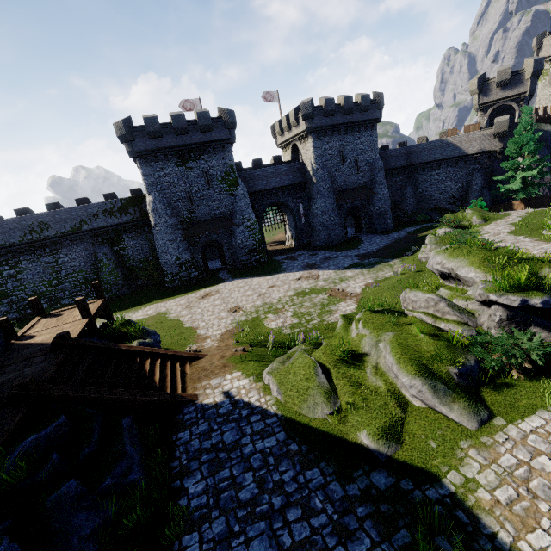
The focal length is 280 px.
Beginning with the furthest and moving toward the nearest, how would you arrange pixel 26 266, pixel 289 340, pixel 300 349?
1. pixel 26 266
2. pixel 289 340
3. pixel 300 349

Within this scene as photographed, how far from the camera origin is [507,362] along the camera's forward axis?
7555mm

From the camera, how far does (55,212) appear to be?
1121 inches

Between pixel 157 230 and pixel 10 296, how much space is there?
1703 cm

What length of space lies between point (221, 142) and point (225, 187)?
15.1 feet

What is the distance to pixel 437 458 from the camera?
604cm

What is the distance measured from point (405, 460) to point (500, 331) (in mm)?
5063

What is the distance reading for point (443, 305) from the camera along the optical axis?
32.6 ft

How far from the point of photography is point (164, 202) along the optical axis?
29.3 metres

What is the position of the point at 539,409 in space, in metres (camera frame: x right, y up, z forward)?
(6.20, -3.14, 6.47)

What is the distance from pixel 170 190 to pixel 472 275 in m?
28.0

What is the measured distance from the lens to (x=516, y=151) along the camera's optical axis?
29469mm

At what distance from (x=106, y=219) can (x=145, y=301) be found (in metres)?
10.9

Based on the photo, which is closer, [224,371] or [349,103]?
[224,371]

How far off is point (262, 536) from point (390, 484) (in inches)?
110

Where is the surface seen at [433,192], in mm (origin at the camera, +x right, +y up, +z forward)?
(22866, 12025, 39875)

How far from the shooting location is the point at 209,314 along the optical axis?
2091cm

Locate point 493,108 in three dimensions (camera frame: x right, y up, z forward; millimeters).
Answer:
(28321, 21729, 35750)

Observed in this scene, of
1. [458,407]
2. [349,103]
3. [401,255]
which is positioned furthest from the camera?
[349,103]

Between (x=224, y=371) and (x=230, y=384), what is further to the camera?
(x=224, y=371)

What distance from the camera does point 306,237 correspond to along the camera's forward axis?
131 feet

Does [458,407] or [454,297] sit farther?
[454,297]

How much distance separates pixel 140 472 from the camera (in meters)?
6.43
